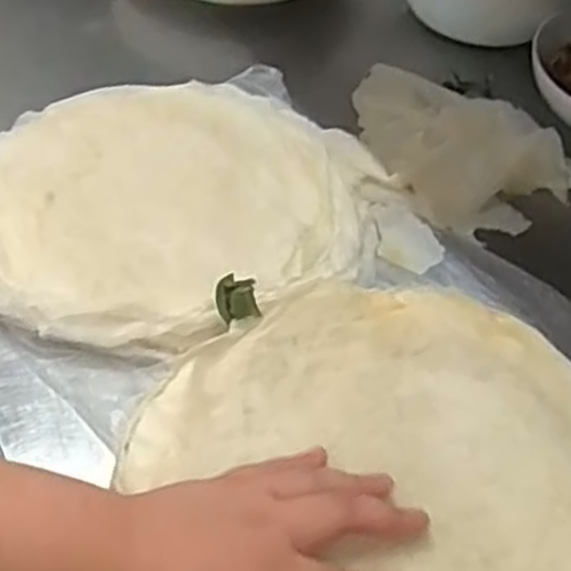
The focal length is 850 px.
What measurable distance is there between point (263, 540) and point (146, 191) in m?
0.31

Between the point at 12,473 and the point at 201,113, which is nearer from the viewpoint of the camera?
the point at 12,473

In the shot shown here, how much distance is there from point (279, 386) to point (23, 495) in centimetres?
17.0

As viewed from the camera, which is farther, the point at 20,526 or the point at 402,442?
the point at 402,442

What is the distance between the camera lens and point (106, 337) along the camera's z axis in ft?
1.69

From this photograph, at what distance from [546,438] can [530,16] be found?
41.3cm

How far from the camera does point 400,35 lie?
34.07 inches

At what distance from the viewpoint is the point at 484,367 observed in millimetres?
502

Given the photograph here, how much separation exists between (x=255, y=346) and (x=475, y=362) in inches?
5.12

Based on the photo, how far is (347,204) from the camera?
60.2 cm

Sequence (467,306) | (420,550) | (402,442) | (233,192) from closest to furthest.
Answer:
(420,550), (402,442), (467,306), (233,192)

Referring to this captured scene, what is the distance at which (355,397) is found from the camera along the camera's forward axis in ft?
1.59

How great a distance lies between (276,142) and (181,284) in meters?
0.16

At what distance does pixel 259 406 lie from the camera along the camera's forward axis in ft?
1.54

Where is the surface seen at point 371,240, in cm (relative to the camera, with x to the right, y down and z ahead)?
(6.1, -3.2, 60.4)

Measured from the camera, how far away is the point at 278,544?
379 mm

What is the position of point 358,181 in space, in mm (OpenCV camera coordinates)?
(53, -76, 624)

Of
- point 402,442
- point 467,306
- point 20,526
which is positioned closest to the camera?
point 20,526

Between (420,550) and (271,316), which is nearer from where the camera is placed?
(420,550)

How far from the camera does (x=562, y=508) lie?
1.454 ft

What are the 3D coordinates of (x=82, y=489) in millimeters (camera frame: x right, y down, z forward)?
(-89, 90, 370)

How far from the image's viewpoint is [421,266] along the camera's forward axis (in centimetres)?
58.7

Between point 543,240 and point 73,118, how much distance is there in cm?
40.4
